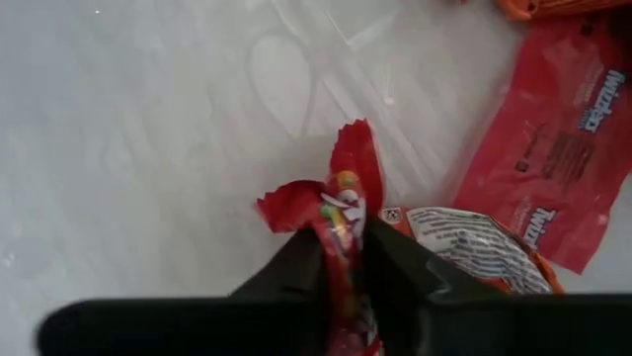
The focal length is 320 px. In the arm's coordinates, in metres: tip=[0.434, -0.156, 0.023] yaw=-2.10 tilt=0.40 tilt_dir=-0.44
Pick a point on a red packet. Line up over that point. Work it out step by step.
Red packet: pixel (330, 206)
Spot straight below the gripper: (345, 232)
Offset right in the picture ≈ -0.006 m
Offset up in the picture ≈ 0.009 m
Picture right, in the arm's axes = (cos(yaw), sin(yaw)) = (cos(-2.10), sin(-2.10)) = (-0.505, -0.863)
Picture up, in the arm's axes = (-sin(yaw), cos(yaw)) = (0.863, -0.505)
Move = offset right × picture right + offset up × picture up = -0.006 × (-0.505, -0.863) + 0.009 × (0.863, -0.505) = (0.011, 0.001) m
Goal = tip + move = (0.434, -0.156) + (0.011, 0.001) = (0.445, -0.155) m
Length of the move = √(0.011² + 0.001²) = 0.011 m
Already lined up (within 0.02 m)? 0.011 < 0.02, so yes
